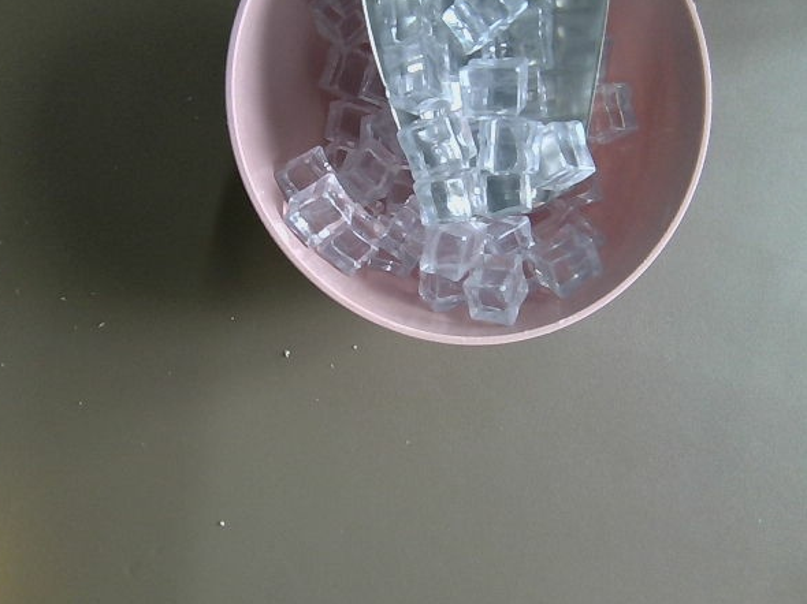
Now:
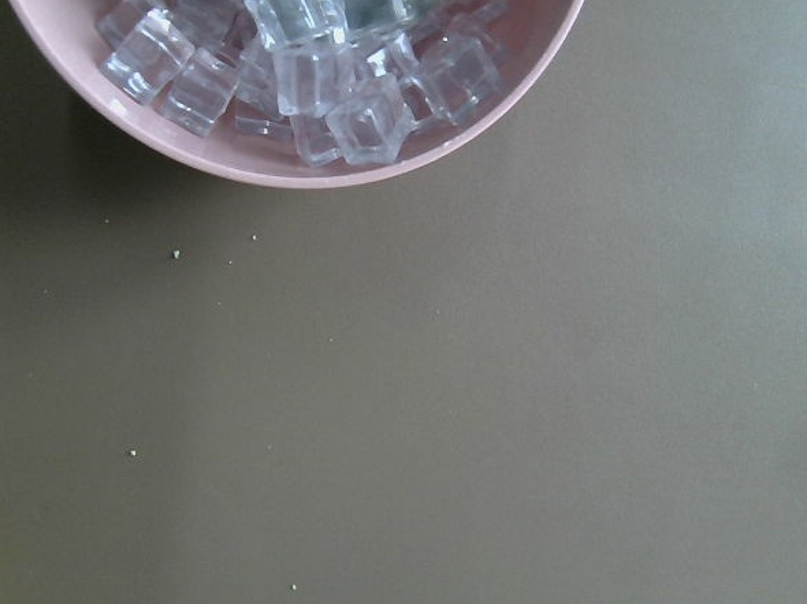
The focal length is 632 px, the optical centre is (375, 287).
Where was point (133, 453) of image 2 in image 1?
[222, 523]
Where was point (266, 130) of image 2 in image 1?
[389, 267]
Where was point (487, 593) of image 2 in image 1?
out of view
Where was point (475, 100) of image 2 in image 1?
[577, 277]
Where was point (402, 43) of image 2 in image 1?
[525, 226]
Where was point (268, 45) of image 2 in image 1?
[424, 221]
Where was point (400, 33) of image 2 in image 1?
[524, 219]
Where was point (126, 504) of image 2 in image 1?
[208, 569]
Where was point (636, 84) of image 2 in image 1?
[687, 256]
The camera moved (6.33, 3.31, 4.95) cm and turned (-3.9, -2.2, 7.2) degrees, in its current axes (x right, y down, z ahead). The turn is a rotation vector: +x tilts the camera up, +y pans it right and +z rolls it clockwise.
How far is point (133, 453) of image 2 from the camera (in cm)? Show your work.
In image 1: (222, 523)
Lens distortion: small
Without the rotation = (222, 523) rotated by (3.9, 2.2, -7.2) degrees = (278, 489)
Shift in x = 278 − 133 = 145 px
Pixels from centre = 278 − 375 = -97 px
Depth = (focal length × move right − pixels from centre × move ahead) ÷ shift = (632 × 6.33 − (-97) × 4.95) ÷ 145 = (4000.56 − (-480.15)) ÷ 145 = 4480.71 ÷ 145 = 30.9 cm
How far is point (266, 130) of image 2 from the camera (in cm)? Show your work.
In image 1: (389, 267)
Lens distortion: small
Without the rotation = (389, 267) rotated by (3.9, 2.2, -7.2) degrees = (408, 221)
Shift in x = 408 − 266 = 142 px
Pixels from centre = 408 − 375 = 33 px
Depth = (focal length × move right − pixels from centre × move ahead) ÷ shift = (632 × 6.33 − 33 × 4.95) ÷ 142 = (4000.56 − 163.35) ÷ 142 = 3837.21 ÷ 142 = 27.0 cm
